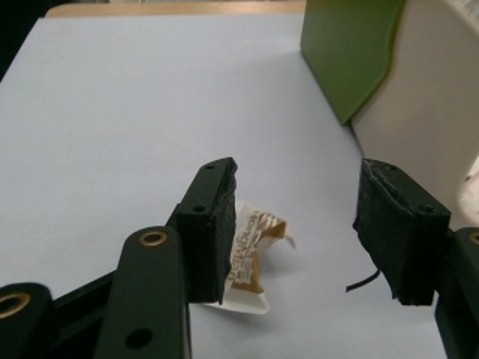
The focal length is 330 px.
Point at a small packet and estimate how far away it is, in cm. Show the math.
Position in the image: (261, 228)
Edges: (243, 312), (267, 212)
Size in the image = sqrt((267 - 243)^2 + (312 - 212)^2) = 103 px
Real size ≈ 4.8 cm
Depth = focal length * real size / size in the image = 330 * 4.8 / 103 = 15.4 cm
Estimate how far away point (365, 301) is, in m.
0.167
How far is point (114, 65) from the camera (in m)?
0.288
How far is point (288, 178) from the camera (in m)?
0.216
